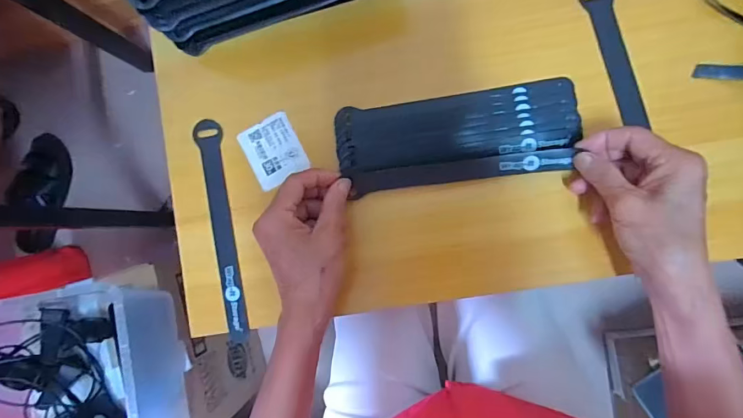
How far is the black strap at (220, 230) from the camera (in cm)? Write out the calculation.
Edge pixels: (205, 119), (236, 341)
Real size ≈ 20.2 cm
Size in the image = √((236 − 205)² + (341 − 119)²) = 224 px
Focal length ≈ 420 px
Distance from the camera = focal length × real size ÷ size in the image = 420 × 20.2 ÷ 224 = 37.9 cm
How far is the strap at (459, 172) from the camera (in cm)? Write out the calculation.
Edge pixels: (352, 186), (571, 161)
Real size ≈ 18.4 cm
Size in the image = √((571 − 352)² + (186 − 161)²) = 220 px
Distance from the camera = focal length × real size ÷ size in the image = 420 × 18.4 ÷ 220 = 35.1 cm
